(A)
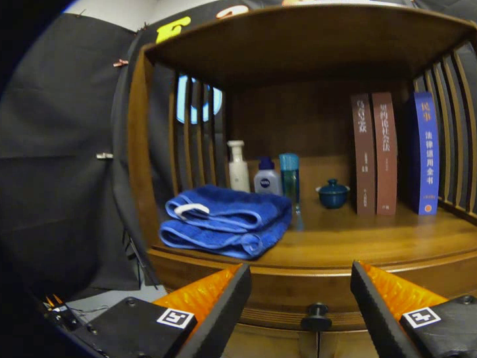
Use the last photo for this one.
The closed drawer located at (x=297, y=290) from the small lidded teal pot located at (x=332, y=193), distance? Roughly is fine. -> Best guess: 26 centimeters.
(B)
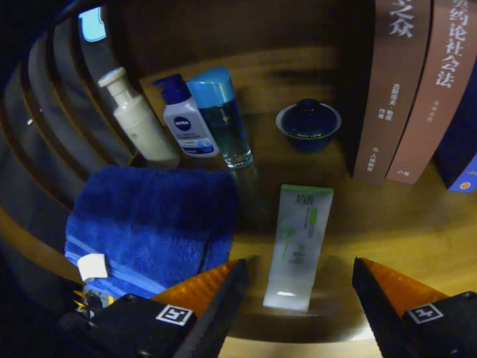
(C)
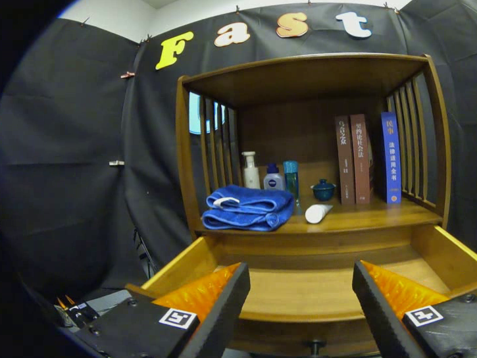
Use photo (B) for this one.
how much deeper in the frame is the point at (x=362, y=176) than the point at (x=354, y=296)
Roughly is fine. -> Close to 6 centimeters.
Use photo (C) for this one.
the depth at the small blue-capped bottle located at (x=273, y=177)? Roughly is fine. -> Close to 64 centimeters.
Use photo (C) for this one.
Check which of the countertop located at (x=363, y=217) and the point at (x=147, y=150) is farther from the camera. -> The point at (x=147, y=150), by depth.
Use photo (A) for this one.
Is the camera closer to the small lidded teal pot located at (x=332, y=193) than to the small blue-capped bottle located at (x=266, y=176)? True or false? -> true
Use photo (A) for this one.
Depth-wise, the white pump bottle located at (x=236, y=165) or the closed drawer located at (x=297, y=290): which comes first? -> The closed drawer, I think.
